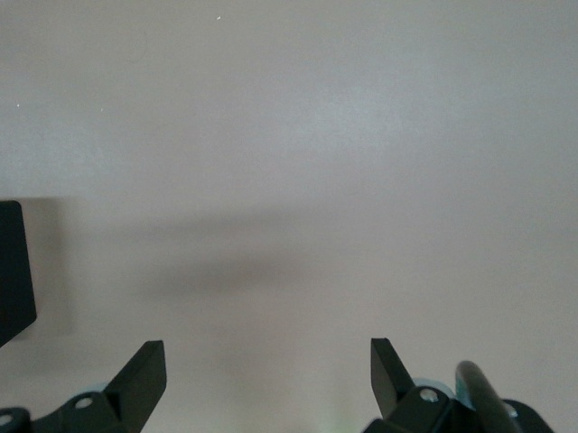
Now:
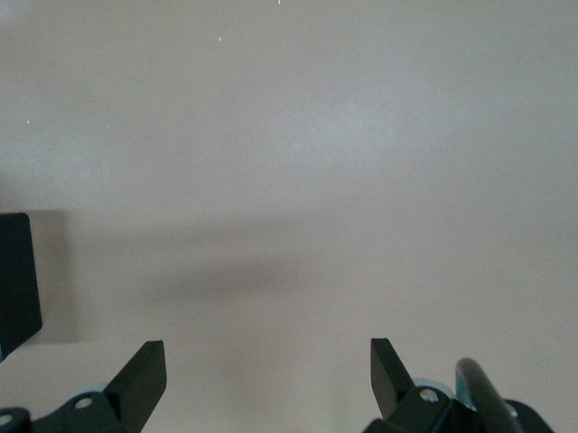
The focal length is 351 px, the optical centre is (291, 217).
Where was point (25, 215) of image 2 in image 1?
[17, 203]
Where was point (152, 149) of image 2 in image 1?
[148, 134]
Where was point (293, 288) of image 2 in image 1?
[294, 280]
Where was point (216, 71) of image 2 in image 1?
[215, 52]
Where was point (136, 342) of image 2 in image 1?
[134, 335]
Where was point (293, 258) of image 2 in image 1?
[295, 249]
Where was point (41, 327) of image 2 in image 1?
[35, 318]
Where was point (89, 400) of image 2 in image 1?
on the gripper
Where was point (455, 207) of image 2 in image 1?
[464, 196]
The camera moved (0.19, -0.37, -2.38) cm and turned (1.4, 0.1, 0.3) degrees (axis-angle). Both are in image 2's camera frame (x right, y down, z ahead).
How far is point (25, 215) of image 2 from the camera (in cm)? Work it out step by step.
Same point in image 1: (17, 203)
Lens distortion: small
Corrected for the turn = (17, 203) rotated by (-1.4, -0.1, -0.3) degrees = (16, 213)
Shift in x = 16 − 25 = -9 px, too small to triangulate
Estimated depth ≈ 61.1 cm
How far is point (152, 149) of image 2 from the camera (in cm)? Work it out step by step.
Same point in image 1: (148, 134)
Lens distortion: small
Corrected for the turn = (148, 134) rotated by (-1.4, -0.1, -0.3) degrees = (148, 144)
Shift in y = 144 − 149 = -5 px, too small to triangulate
Estimated depth ≈ 60.2 cm
